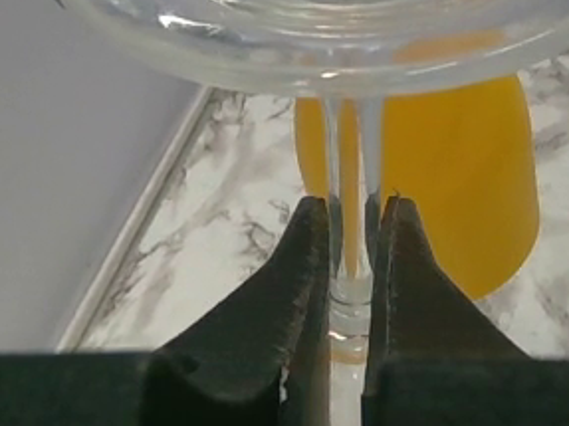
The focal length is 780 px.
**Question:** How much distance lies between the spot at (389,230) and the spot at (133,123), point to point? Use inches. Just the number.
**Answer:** 20.1

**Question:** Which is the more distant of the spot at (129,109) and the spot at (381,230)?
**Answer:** spot at (129,109)

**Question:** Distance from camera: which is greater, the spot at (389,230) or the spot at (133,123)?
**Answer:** spot at (133,123)

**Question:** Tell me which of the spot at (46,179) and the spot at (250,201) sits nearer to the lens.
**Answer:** spot at (46,179)

